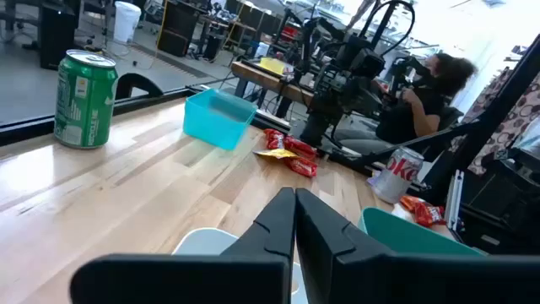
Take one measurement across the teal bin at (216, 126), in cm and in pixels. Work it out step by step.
Actual size ≈ 12.5 cm
Edges: (185, 105), (246, 129)
Apparent size = √((246 − 185)² + (129 − 105)²) = 66 px
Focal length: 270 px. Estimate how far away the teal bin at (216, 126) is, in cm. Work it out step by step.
Distance = focal length × actual size ÷ apparent size = 270 × 12.5 ÷ 66 = 51.1 cm
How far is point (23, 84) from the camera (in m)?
2.323
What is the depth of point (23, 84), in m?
2.308
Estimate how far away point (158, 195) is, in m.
0.356
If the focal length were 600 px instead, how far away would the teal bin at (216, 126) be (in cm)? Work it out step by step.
Distance = focal length × actual size ÷ apparent size = 600 × 12.5 ÷ 66 = 113.6 cm
